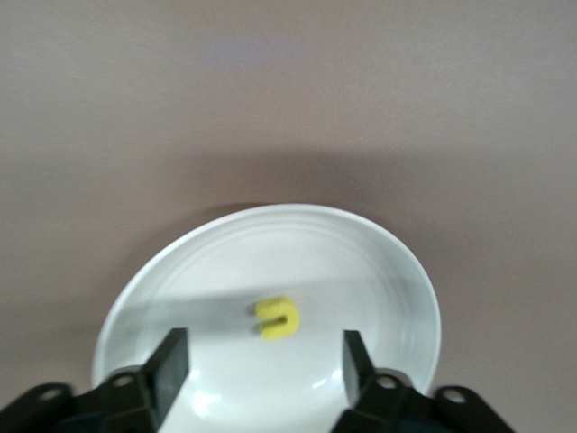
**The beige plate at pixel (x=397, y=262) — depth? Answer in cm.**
20.0

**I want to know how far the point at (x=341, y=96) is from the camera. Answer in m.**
0.187

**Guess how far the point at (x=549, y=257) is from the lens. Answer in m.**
0.244

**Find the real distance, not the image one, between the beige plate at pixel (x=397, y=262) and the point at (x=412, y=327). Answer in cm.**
5.1

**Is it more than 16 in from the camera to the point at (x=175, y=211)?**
No.

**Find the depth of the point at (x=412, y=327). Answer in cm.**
21.9

